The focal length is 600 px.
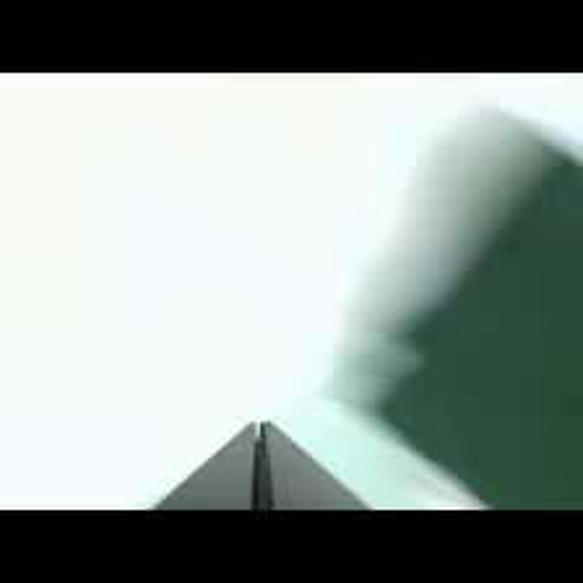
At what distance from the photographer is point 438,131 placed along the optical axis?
0.374 metres

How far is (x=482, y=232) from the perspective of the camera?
0.364 m

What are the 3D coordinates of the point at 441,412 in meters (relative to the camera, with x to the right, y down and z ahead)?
(0.121, 0.057, 0.383)

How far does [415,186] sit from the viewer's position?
38.3 centimetres

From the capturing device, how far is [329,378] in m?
0.422

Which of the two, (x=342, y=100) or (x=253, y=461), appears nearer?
(x=253, y=461)

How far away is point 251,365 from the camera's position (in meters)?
0.452

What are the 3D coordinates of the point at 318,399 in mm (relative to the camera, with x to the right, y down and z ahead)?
(47, 54, 427)

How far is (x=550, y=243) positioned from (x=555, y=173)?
4.0 centimetres

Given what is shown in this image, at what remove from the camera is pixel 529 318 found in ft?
1.156

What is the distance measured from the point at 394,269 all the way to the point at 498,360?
8.6 cm

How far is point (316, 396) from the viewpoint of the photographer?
428 mm

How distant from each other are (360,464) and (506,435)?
0.099m

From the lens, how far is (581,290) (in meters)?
0.340

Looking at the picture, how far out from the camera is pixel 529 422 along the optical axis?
1.166ft

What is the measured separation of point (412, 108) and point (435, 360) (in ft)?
0.532

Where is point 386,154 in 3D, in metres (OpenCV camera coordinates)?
(0.087, -0.111, 0.391)

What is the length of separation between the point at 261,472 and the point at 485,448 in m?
0.244

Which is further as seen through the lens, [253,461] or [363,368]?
[363,368]

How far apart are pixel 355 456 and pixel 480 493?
8.3 cm
